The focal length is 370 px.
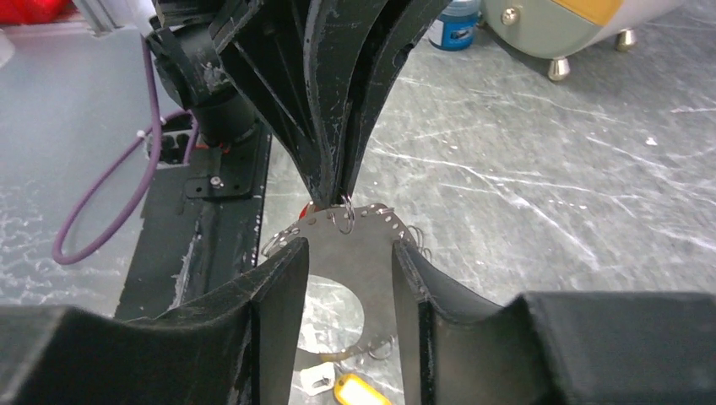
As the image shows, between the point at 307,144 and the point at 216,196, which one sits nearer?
the point at 307,144

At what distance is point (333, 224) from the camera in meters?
0.175

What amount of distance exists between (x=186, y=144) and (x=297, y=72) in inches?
13.46

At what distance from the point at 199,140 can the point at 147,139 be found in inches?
2.70

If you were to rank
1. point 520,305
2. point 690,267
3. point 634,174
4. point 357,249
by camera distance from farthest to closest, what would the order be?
point 634,174 → point 690,267 → point 357,249 → point 520,305

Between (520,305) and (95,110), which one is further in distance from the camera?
(95,110)

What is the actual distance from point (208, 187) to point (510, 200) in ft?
1.028

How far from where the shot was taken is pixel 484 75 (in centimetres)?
48.7

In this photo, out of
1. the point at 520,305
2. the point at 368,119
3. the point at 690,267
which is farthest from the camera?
the point at 690,267

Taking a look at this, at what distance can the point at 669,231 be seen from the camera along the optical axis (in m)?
0.346

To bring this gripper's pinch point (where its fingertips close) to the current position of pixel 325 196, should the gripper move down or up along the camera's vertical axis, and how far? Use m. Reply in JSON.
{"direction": "up", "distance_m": 0.021}

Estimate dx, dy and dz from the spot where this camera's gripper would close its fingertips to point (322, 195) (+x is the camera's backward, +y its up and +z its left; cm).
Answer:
(-1.2, 2.1, 1.3)

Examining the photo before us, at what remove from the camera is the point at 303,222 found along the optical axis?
172mm

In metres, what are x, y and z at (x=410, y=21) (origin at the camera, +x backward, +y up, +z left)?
(-0.108, 0.053, -0.014)

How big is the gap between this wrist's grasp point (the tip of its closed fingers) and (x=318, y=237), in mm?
33

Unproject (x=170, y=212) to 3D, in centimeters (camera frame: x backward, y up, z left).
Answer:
(-37.5, -1.2, 20.0)

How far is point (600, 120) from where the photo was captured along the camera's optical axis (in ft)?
1.418

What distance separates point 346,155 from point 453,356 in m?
0.110

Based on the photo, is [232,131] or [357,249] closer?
[357,249]

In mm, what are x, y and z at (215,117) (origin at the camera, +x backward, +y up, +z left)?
(-383, 87, 156)

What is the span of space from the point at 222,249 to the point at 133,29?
467 mm

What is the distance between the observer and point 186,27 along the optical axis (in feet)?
1.005

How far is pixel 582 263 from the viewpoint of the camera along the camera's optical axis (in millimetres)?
330

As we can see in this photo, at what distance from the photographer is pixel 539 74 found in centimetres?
48.4

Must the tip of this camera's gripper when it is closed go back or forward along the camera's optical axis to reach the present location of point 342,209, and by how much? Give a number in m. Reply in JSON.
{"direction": "forward", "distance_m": 0.021}

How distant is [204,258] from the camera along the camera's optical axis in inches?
13.55

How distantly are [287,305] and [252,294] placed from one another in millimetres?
22
